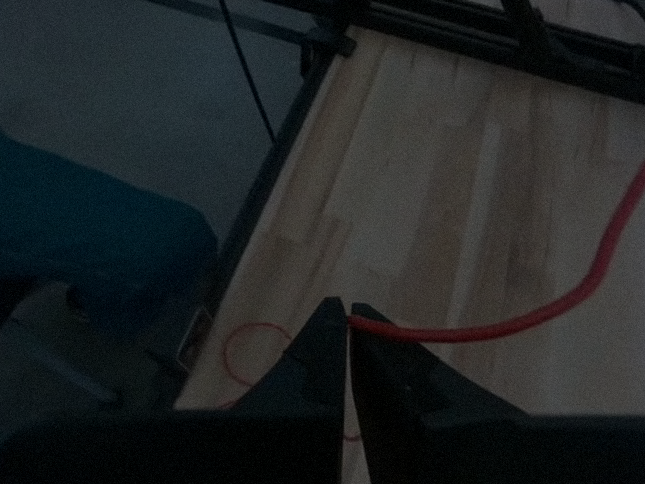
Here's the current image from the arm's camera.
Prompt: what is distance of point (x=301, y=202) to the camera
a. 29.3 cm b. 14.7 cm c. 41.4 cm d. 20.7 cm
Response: c

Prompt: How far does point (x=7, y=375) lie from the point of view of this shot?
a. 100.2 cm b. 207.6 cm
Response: a

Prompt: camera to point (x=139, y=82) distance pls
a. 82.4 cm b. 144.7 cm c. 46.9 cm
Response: b

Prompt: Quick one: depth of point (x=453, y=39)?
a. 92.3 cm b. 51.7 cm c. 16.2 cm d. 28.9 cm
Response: b

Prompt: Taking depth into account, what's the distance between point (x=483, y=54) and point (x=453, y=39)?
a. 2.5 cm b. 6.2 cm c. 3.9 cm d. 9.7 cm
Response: c

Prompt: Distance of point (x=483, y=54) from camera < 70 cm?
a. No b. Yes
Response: b

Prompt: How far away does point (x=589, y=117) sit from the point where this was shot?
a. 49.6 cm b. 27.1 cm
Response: a

